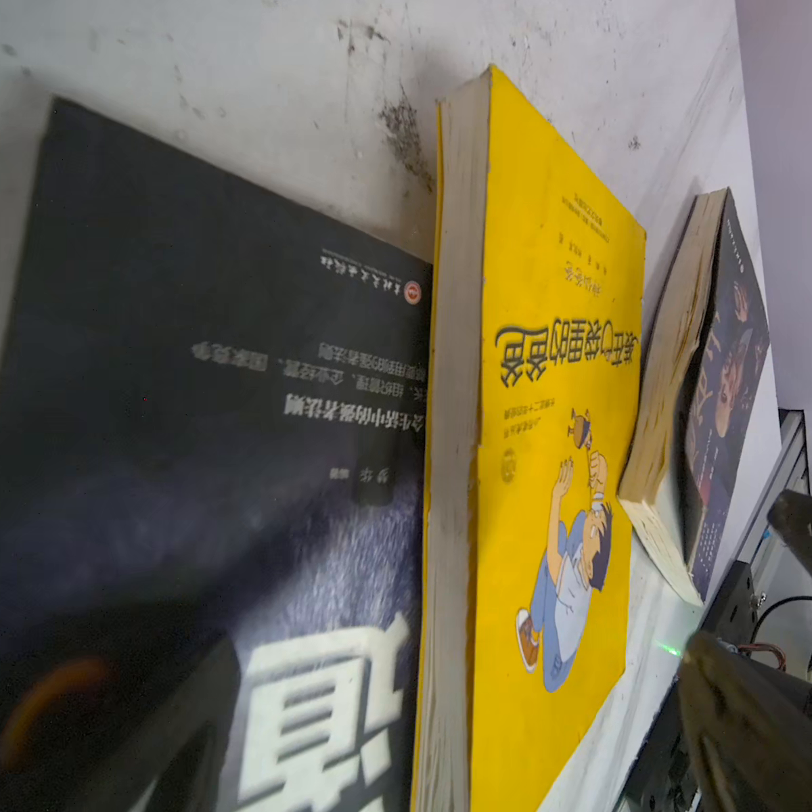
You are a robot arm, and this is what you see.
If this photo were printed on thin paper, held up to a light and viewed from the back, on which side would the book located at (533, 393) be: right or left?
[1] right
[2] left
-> [2]
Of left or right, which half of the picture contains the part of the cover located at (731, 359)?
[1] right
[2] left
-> [1]
